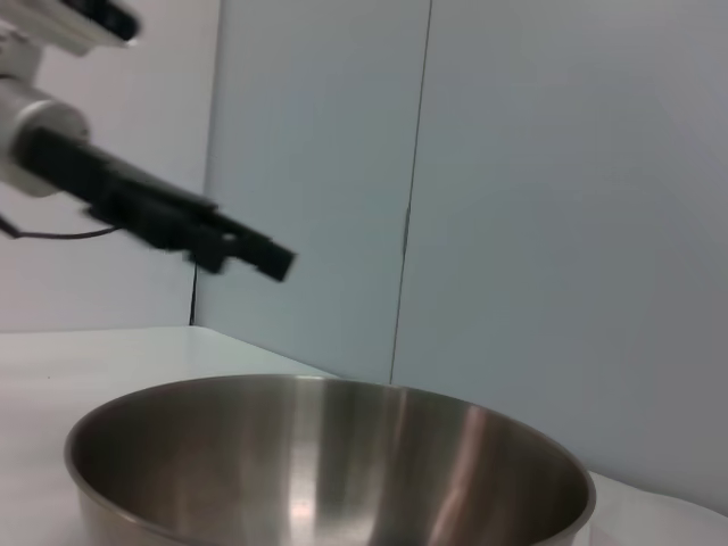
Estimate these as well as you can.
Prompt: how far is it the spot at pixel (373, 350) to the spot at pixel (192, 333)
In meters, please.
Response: ~0.310 meters

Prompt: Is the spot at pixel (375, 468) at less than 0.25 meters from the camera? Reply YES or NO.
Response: NO

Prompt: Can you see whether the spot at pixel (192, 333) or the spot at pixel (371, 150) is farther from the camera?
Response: the spot at pixel (192, 333)

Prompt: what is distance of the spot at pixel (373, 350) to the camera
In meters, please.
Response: ~0.757 meters

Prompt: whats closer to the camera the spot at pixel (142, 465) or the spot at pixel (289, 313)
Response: the spot at pixel (142, 465)

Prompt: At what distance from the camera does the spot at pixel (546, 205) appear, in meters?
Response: ~0.603 meters

